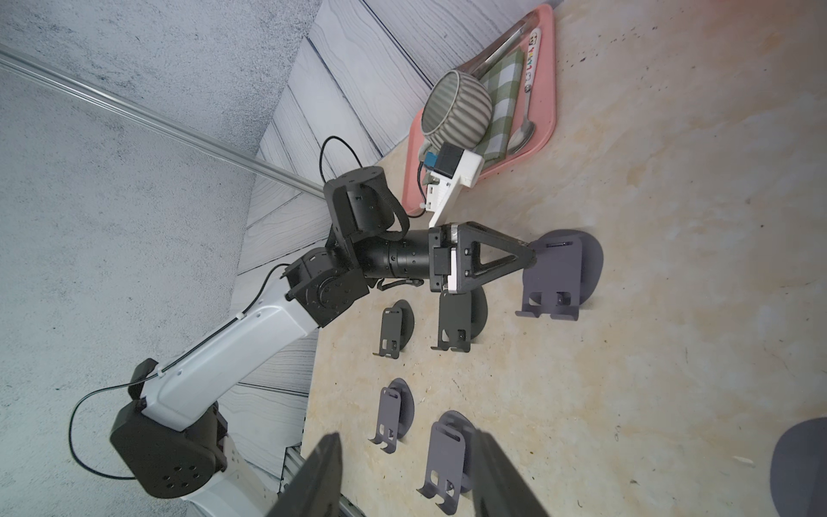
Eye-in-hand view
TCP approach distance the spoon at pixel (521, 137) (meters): 0.35
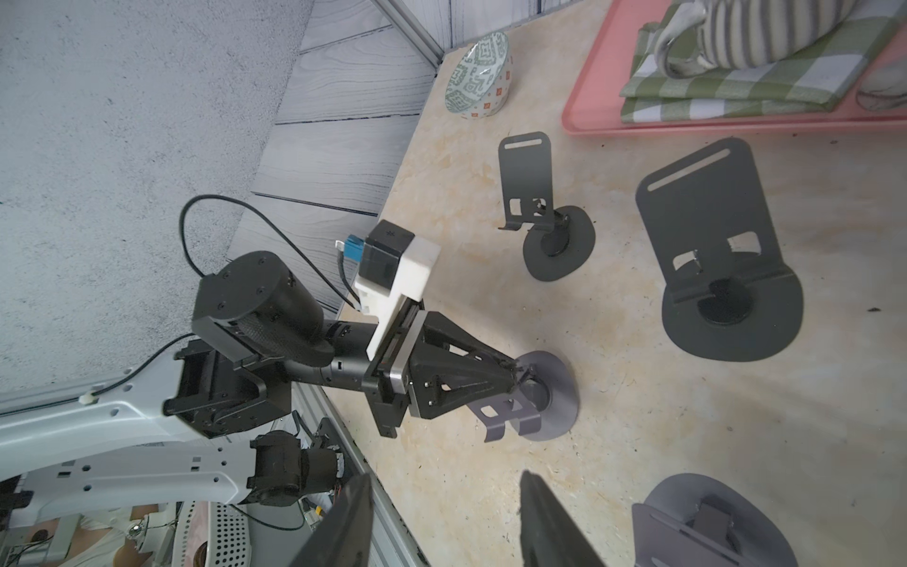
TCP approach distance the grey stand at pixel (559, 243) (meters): 0.28
